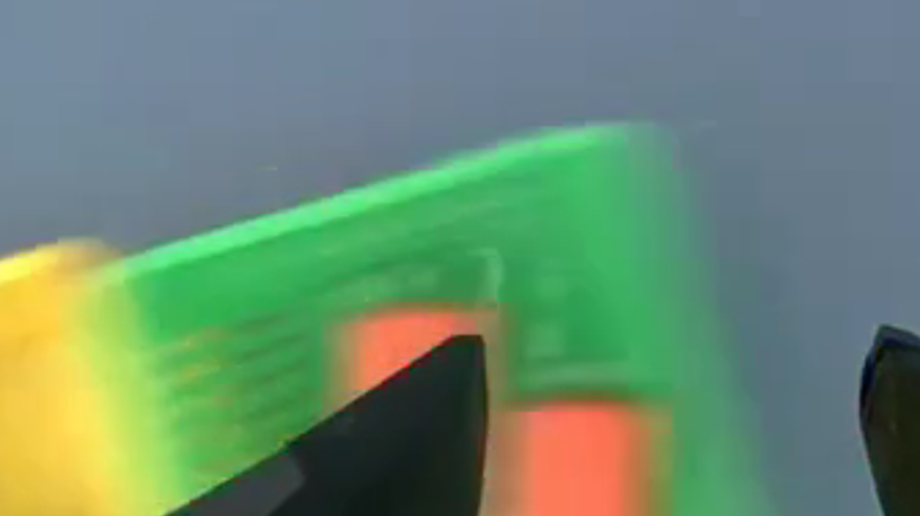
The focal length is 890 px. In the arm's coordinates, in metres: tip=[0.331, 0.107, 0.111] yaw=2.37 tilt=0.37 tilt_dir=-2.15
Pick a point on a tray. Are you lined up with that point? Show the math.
Tray: at (641, 253)
Spot straight below the gripper: (668, 315)
Gap right in the image ≈ -0.007 m
Gap up in the image ≈ 0.016 m
Image right, in the arm's axes = (cos(yaw), sin(yaw)) = (cos(2.37), sin(2.37)) = (-0.717, 0.697)
Image up, in the arm's axes = (-sin(yaw), cos(yaw)) = (-0.697, -0.717)
Move = gap right * image right + gap up * image up = -0.007 * (-0.717, 0.697) + 0.016 * (-0.697, -0.717) = (-0.006, -0.016) m
New position = tip + move = (0.331, 0.107) + (-0.006, -0.016) = (0.325, 0.091) m
Length of the move = sqrt((-0.006)^2 + (-0.016)^2) = 0.017 m
Lined up (within 0.02 m)? 0.017 < 0.02, so yes
